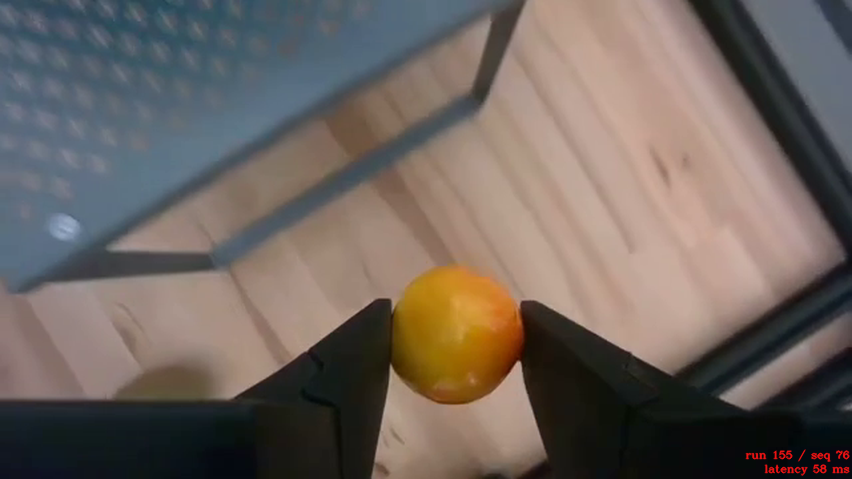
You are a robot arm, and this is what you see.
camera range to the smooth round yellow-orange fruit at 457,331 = 0.094 m
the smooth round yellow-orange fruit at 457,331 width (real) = 0.031 m
